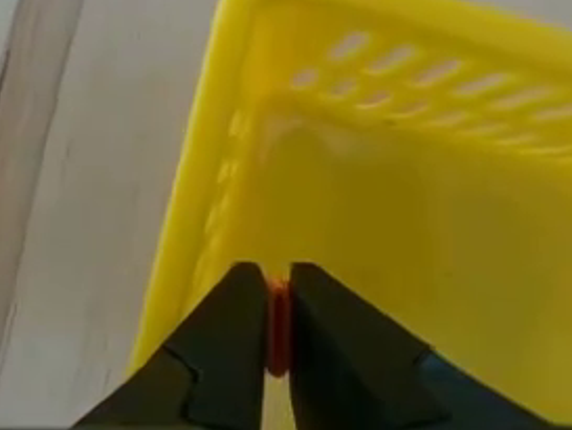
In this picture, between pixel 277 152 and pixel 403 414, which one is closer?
pixel 403 414

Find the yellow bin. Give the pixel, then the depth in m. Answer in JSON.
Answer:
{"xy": [533, 235], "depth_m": 0.157}

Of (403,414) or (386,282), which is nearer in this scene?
(403,414)

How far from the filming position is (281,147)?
0.142 meters

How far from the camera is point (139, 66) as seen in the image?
137 mm

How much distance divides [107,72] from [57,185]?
26 mm

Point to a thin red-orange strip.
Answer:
[277, 347]

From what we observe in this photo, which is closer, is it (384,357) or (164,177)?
(384,357)

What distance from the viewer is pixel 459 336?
0.156 meters

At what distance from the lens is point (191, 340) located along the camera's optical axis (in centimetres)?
7.6

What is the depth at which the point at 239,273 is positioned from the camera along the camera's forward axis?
100mm

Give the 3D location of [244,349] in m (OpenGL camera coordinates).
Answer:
(-0.005, -0.015, -0.075)

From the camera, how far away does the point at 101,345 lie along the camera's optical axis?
0.468ft

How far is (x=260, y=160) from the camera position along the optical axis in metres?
0.141

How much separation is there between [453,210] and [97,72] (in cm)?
8.2

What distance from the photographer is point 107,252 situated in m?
0.140

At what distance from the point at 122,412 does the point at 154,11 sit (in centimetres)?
9.6

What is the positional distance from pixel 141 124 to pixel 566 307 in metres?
0.104

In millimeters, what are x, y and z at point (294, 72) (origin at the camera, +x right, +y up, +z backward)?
(1, 28, -130)
